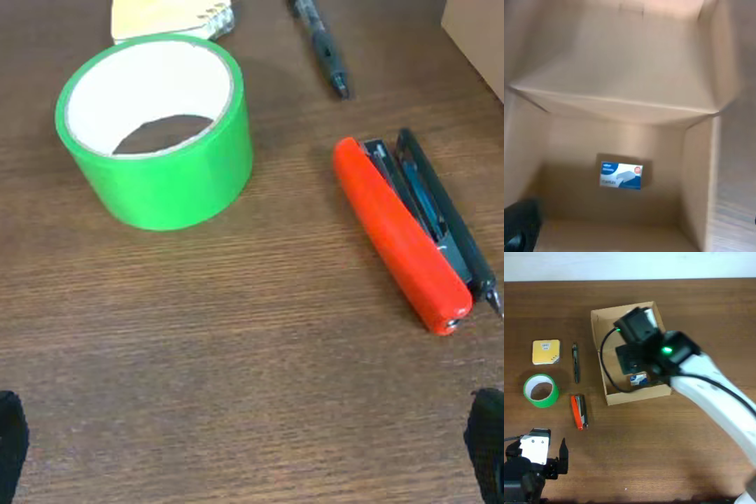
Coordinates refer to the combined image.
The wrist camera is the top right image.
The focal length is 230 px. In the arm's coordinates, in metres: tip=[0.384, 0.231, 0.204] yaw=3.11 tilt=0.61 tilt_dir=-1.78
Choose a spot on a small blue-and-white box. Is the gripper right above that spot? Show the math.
Small blue-and-white box: pixel (621, 174)
Spot straight below the gripper: (631, 178)
Gap right in the picture ≈ -0.012 m
Gap up in the picture ≈ 0.005 m
Picture right, in the arm's axes = (cos(yaw), sin(yaw)) = (cos(3.11), sin(3.11)) = (-1.000, 0.032)
Picture up, in the arm's axes = (-sin(yaw), cos(yaw)) = (-0.032, -1.000)
Move = gap right × picture right + gap up × picture up = -0.012 × (-1.000, 0.032) + 0.005 × (-0.032, -1.000) = (0.012, -0.005) m
Goal = tip + move = (0.384, 0.231) + (0.012, -0.005) = (0.396, 0.226) m
Length of the move = √(0.012² + (-0.005)²) = 0.013 m
Lined up (within 0.02 m)? 0.013 < 0.02, so yes
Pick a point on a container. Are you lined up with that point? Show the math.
Container: pixel (617, 83)
Spot straight below the gripper: (631, 178)
Gap right in the picture ≈ -0.019 m
Gap up in the picture ≈ 0.098 m
Picture right, in the arm's axes = (cos(yaw), sin(yaw)) = (cos(3.11), sin(3.11)) = (-1.000, 0.032)
Picture up, in the arm's axes = (-sin(yaw), cos(yaw)) = (-0.032, -1.000)
Move = gap right × picture right + gap up × picture up = -0.019 × (-1.000, 0.032) + 0.098 × (-0.032, -1.000) = (0.016, -0.099) m
Goal = tip + move = (0.384, 0.231) + (0.016, -0.099) = (0.400, 0.132) m
Length of the move = √(0.016² + (-0.099)²) = 0.100 m
Lined up (within 0.02 m)? 0.100 ≥ 0.02, so no
